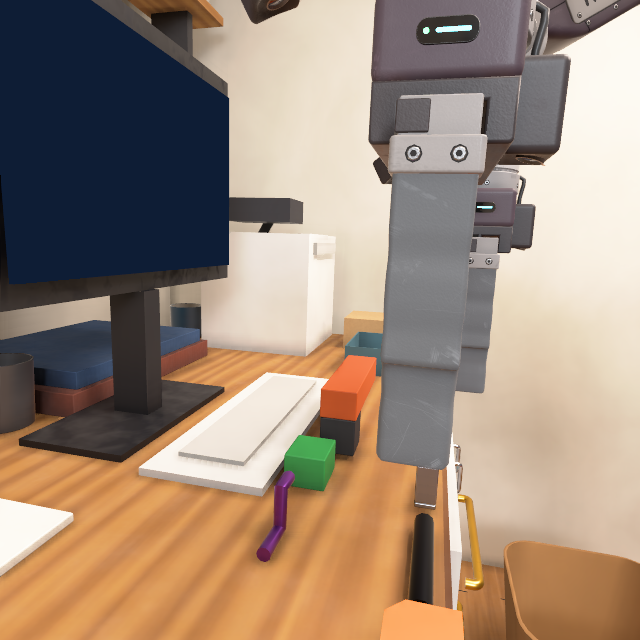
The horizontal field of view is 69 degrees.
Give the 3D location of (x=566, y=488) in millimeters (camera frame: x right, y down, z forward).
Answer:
(790, 540, 1480)

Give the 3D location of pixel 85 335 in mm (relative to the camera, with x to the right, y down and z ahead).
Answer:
(-508, 34, 1001)

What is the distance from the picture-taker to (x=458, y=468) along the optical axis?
123.5 cm

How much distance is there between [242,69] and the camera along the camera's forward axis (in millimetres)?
1526

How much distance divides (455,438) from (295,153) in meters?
1.087

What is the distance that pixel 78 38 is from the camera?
52.1cm

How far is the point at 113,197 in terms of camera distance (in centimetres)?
59.6

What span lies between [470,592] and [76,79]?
164.7 cm

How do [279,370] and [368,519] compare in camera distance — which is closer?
[368,519]

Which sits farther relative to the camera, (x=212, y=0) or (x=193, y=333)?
(x=212, y=0)

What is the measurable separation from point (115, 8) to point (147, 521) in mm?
635

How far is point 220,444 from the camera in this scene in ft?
2.020

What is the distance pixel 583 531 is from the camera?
1.488 meters

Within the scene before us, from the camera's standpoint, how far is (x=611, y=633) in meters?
1.165

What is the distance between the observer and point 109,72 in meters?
0.572

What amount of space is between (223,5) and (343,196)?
73.7 cm

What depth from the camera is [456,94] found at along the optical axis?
13.3cm

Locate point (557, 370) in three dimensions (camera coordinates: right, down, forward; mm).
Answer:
(737, 157, 1432)

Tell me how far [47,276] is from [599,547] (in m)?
1.730

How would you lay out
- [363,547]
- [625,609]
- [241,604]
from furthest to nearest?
[625,609], [363,547], [241,604]

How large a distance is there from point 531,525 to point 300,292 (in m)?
1.123

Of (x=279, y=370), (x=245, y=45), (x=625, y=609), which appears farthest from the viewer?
(x=245, y=45)

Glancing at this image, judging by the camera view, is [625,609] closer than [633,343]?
Yes
